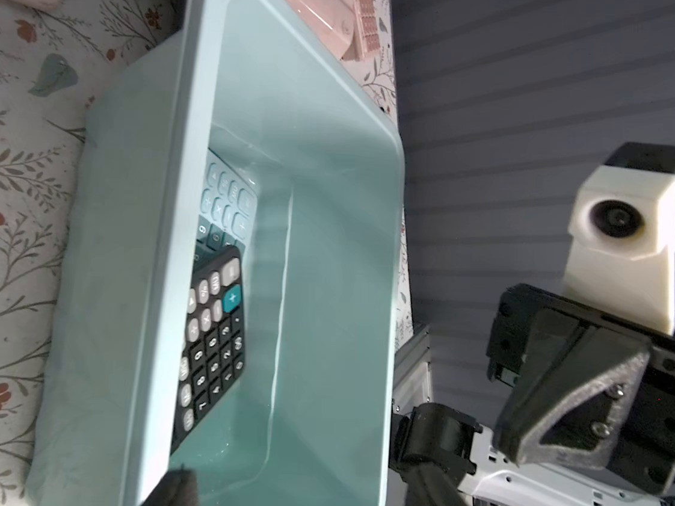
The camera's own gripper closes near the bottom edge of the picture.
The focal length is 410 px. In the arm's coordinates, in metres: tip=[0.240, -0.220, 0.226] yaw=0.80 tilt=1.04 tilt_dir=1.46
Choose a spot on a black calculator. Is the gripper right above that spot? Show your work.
Black calculator: at (214, 342)
Where the gripper would land: (125, 429)
Gap right in the image ≈ 0.137 m
Gap up in the image ≈ 0.009 m
Image right, in the arm's axes = (cos(yaw), sin(yaw)) = (cos(0.80), sin(0.80)) = (0.697, 0.717)
Image up, in the arm's axes = (-sin(yaw), cos(yaw)) = (-0.717, 0.697)
Move = gap right × image right + gap up × image up = 0.137 × (0.697, 0.717) + 0.009 × (-0.717, 0.697) = (0.089, 0.105) m
New position = tip + move = (0.240, -0.220) + (0.089, 0.105) = (0.329, -0.115) m
Length of the move = √(0.089² + 0.105²) = 0.138 m
Lined up (within 0.02 m)? 0.138 ≥ 0.02, so no
